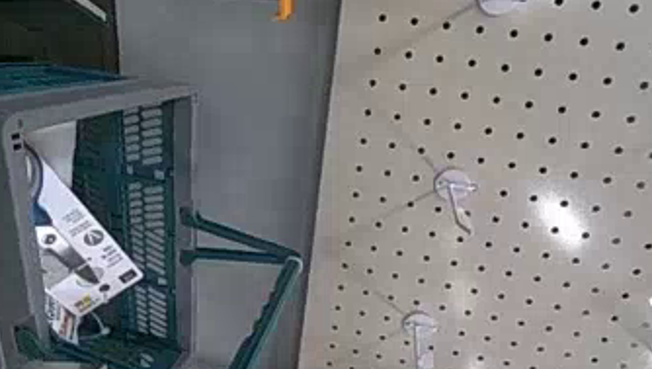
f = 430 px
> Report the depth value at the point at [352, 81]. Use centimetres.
41.5 centimetres
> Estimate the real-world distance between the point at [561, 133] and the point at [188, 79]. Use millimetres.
389 millimetres
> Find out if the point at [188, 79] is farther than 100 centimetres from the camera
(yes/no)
no
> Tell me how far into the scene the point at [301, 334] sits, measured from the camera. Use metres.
0.569 metres
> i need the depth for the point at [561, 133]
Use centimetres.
39.4 centimetres
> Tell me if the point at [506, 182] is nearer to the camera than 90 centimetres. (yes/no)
yes
